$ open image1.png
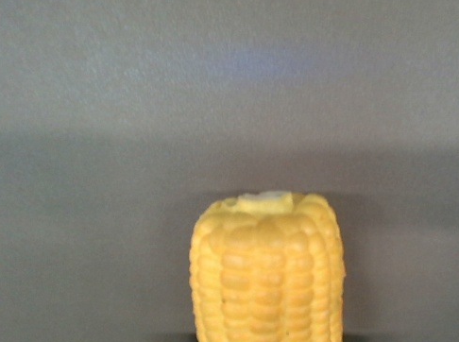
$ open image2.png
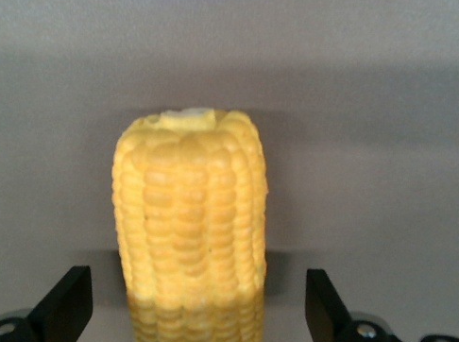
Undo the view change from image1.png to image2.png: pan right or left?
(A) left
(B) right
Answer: A
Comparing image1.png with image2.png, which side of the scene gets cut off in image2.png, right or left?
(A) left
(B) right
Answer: A
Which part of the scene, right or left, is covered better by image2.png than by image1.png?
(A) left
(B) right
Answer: B
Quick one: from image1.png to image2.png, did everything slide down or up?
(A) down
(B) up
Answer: B
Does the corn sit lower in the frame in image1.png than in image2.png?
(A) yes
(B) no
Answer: A
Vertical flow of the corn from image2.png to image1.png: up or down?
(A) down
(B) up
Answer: A
